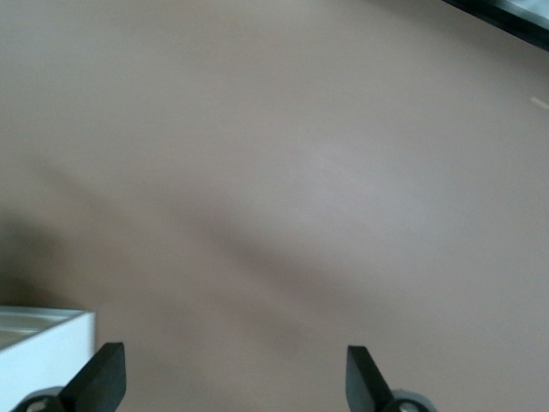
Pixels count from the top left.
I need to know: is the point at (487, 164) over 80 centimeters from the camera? Nope
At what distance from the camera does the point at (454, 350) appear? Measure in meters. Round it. Roughly 0.49 meters
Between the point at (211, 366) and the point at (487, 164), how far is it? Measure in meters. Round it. Roughly 0.46 meters
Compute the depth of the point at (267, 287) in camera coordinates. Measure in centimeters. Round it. Roughly 52 centimeters
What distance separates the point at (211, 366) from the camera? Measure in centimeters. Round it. Roughly 53 centimeters
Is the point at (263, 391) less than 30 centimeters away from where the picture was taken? Nope
